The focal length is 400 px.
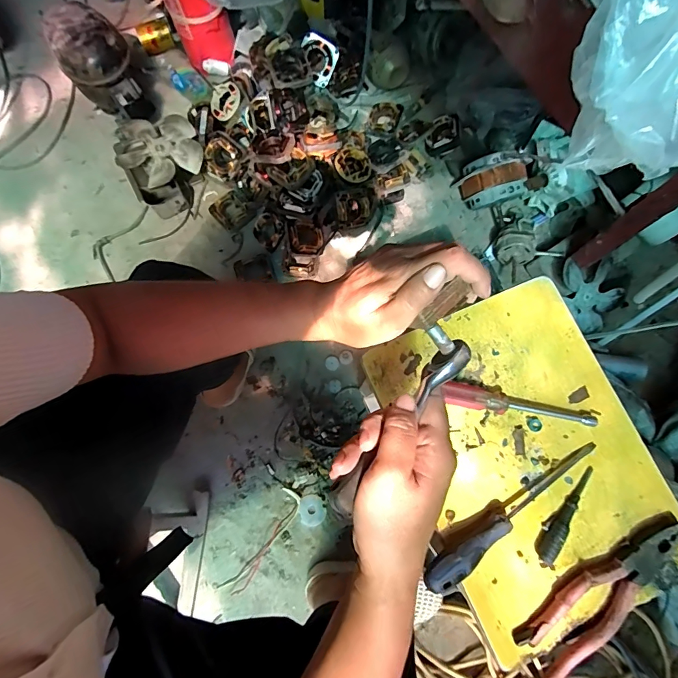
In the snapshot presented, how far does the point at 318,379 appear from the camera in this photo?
2.791 ft

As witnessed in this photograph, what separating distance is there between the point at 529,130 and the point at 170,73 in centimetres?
84.3

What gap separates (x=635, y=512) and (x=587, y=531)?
0.172ft

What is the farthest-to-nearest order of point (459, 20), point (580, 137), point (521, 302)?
point (459, 20) > point (521, 302) > point (580, 137)

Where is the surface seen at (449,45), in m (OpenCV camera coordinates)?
(0.255, -0.674, 0.915)

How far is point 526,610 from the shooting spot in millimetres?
382

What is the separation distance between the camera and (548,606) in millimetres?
379

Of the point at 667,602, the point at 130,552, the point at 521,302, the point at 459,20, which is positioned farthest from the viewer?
the point at 459,20

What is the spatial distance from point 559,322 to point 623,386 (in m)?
0.48

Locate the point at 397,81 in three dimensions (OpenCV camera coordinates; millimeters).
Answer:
(141, -624, 965)

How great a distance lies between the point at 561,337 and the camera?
17.13 inches

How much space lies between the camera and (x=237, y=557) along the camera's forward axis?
0.78 m

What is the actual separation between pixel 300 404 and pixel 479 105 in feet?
2.60

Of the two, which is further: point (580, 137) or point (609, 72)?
point (580, 137)

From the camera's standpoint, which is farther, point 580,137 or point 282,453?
point 282,453

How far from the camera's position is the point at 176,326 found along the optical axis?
345mm

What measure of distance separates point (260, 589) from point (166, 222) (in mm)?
805

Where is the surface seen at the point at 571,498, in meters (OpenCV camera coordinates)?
(0.235, 0.162, 0.403)

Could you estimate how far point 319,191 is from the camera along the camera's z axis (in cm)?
85.5

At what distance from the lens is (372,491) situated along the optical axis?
24.8cm

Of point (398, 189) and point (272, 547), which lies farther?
point (398, 189)

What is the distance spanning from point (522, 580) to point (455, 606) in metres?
0.44

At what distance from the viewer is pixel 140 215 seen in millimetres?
905
